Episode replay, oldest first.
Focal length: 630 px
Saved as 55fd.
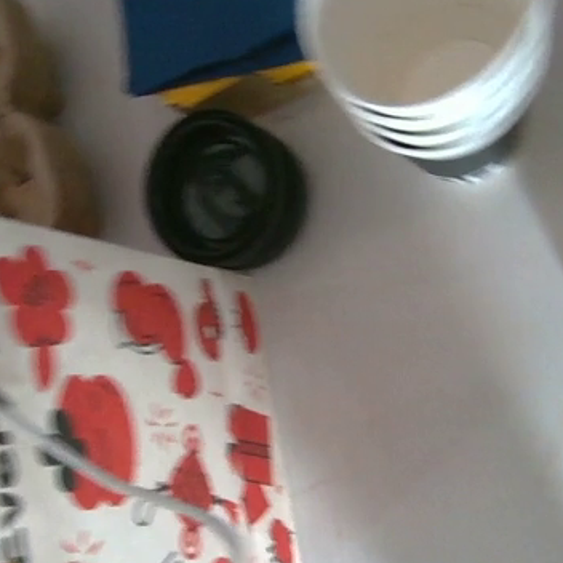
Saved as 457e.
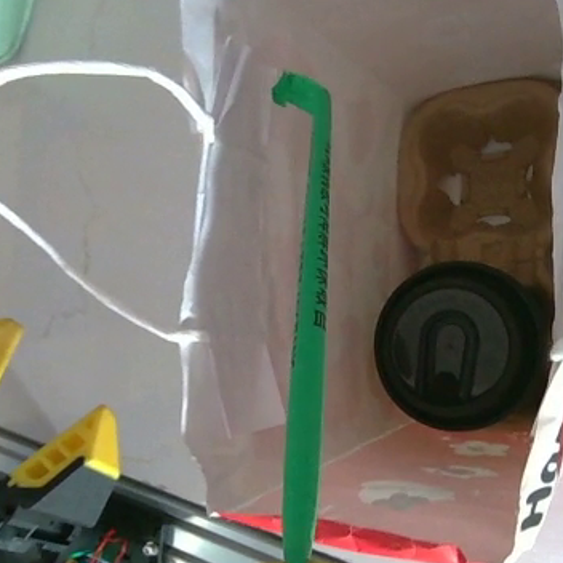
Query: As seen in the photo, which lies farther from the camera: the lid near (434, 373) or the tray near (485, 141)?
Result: the tray
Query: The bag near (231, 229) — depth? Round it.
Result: 25 cm
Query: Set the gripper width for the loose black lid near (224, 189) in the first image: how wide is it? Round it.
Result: 10 cm
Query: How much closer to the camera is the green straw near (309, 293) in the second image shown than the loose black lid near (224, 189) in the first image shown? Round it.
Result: 27 cm
